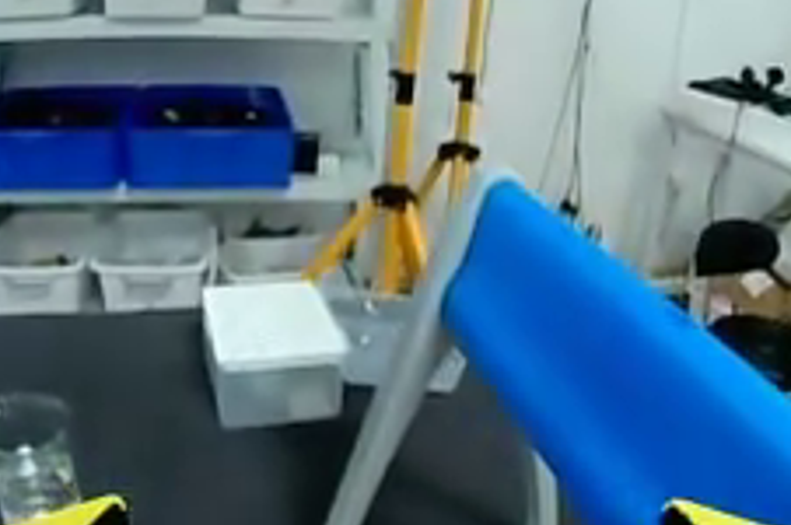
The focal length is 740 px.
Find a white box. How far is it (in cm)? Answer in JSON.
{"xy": [271, 334], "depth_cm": 58.3}
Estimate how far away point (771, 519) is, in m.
0.151
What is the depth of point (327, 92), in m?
2.368
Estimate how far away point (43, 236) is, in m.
1.985
